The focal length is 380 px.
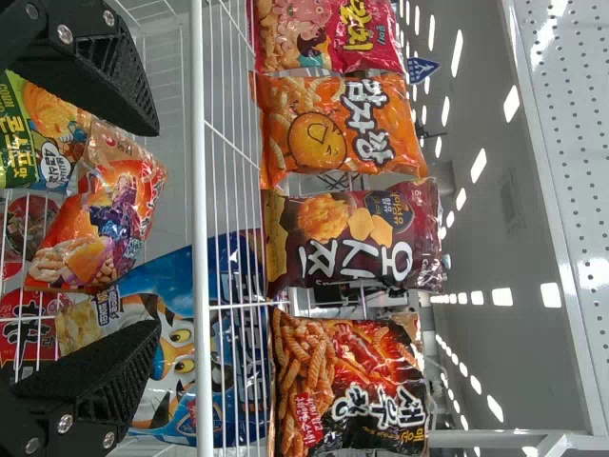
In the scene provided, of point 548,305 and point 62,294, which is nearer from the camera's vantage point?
point 62,294

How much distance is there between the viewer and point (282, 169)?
463 millimetres

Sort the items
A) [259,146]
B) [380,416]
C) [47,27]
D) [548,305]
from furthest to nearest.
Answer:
[548,305] → [259,146] → [380,416] → [47,27]

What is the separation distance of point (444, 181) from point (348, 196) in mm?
6191

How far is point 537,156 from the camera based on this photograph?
0.487m

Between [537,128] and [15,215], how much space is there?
0.702m

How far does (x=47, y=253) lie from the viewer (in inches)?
16.76

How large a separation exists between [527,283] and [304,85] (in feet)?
15.596

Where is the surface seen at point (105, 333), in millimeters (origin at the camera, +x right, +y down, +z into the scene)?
(-245, 130, 449)

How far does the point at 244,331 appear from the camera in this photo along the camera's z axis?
47.1cm

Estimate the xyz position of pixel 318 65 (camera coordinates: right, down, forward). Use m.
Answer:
(0.013, -0.223, 0.517)

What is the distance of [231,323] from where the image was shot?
47.7 cm

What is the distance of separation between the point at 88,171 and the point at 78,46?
1.314 ft

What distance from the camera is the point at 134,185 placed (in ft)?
1.671

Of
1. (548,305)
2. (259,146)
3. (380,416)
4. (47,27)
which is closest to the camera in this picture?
(47,27)

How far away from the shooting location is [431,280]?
1.610 ft

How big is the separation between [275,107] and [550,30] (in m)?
0.393

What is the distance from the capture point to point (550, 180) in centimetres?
47.9

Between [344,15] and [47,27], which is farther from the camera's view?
[344,15]

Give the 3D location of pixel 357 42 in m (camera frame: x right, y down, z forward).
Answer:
(0.070, -0.264, 0.535)

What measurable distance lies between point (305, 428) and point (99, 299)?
0.297 meters

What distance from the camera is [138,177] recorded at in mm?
515
